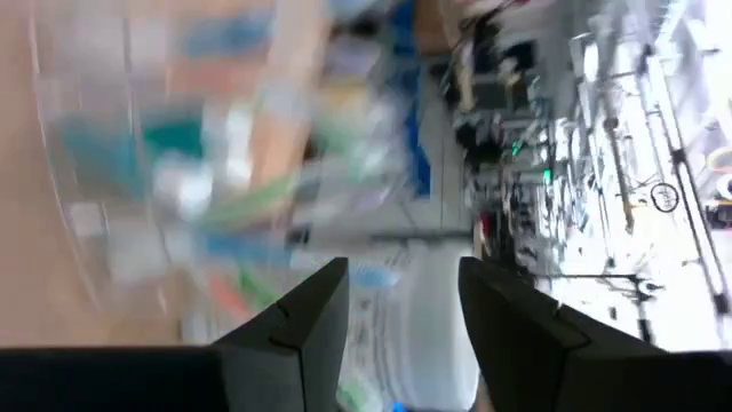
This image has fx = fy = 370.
The actual distance between the point at 357,350 and the point at 204,175 is close to 13.6 cm.
Relative to the camera, the point at 39,32 sits at a depth of 20.9 cm.
The camera is separated from the point at 637,109 by 374.6 cm.
Of the point at 687,332 and the point at 357,350, the one nearer the lens is the point at 357,350.
Of the point at 46,80 and the point at 683,184, the more remote from the camera is the point at 683,184.
The depth of the point at 204,175 is 20.8 cm.
